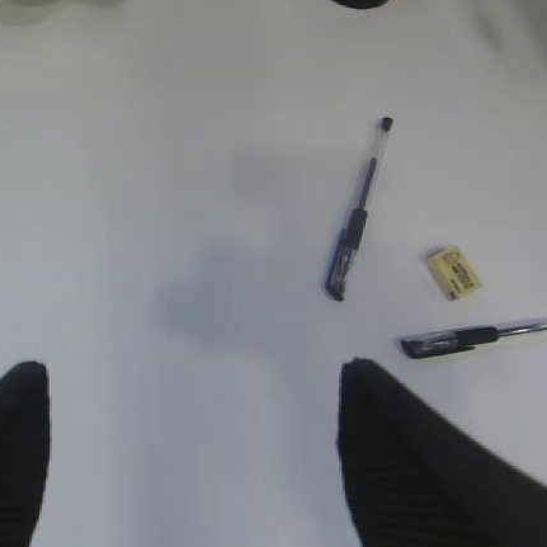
fingertips → the eraser: 34.9cm.
the pen at <349, 243> ahead of fingertips along the approach axis: 28.7cm.
the pen at <349, 243> left/right of gripper: Right.
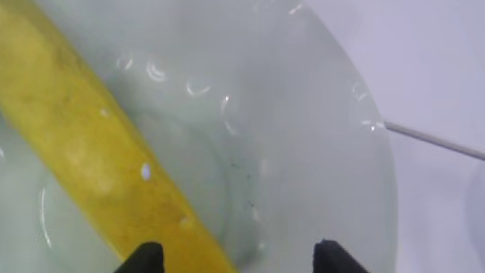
fingertips → the banana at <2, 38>: 10.6cm.
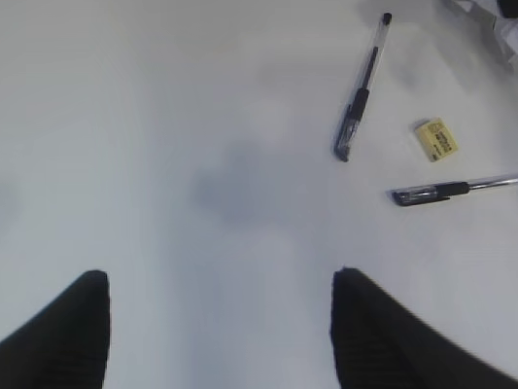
fingertips → the eraser at <436, 139>: 34.6cm.
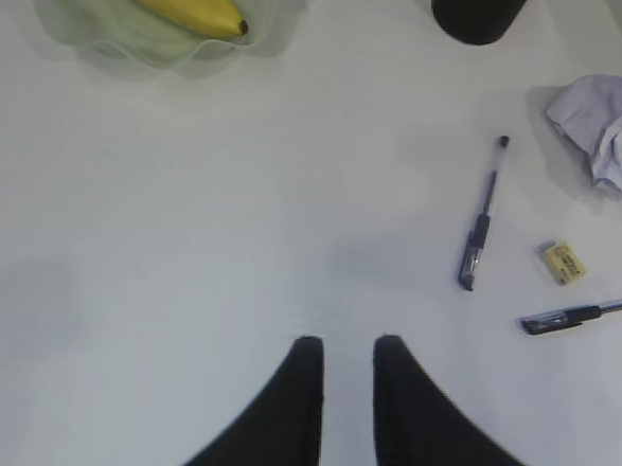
fingertips → the banana: 37.0cm.
